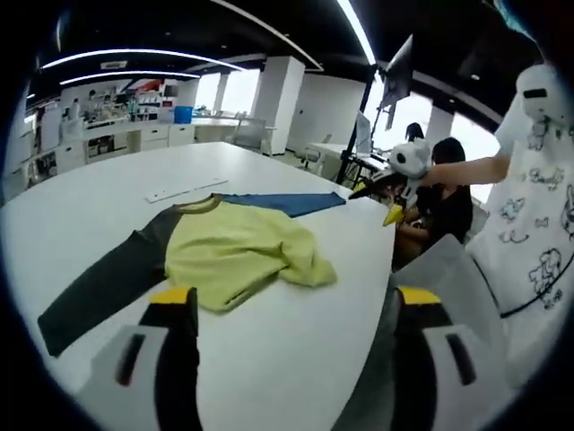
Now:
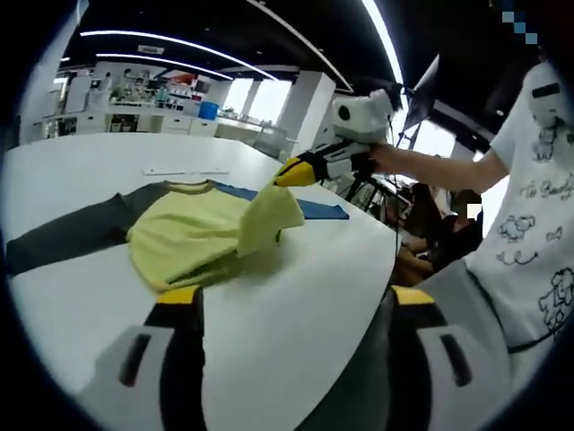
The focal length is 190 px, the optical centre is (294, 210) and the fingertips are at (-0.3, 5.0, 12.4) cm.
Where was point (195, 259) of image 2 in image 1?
[240, 276]
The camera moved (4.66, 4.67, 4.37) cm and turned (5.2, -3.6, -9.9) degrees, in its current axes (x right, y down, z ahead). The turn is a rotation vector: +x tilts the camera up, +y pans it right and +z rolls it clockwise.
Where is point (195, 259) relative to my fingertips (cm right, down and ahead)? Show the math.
Match in image 1: (240, 276)
Lens distortion: too large to triangulate
Estimated depth ~ 23.1 cm
Right of the camera ~ -13.6 cm
Down from the camera ~ 6.8 cm
From the fingertips = (right, down, depth) - fingertips = (-13.6, 6.8, 23.1) - (-0.3, 5.0, 12.4) = (-13.3, 1.8, 10.7) cm
Would closing now pinch that exact spot? no
